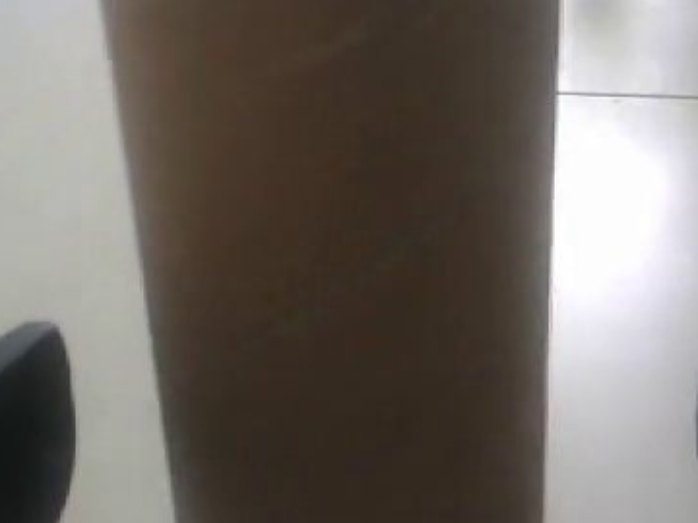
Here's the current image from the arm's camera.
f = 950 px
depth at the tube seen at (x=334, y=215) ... 3.3 in
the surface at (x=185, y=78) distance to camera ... 3.2 in
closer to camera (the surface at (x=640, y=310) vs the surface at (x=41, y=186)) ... The surface at (x=640, y=310)
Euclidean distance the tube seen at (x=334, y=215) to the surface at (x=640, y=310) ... 13.9 in
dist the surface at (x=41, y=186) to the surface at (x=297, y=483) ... 20.0 in
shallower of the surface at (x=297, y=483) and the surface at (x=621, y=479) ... The surface at (x=297, y=483)
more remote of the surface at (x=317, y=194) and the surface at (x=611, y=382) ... The surface at (x=611, y=382)
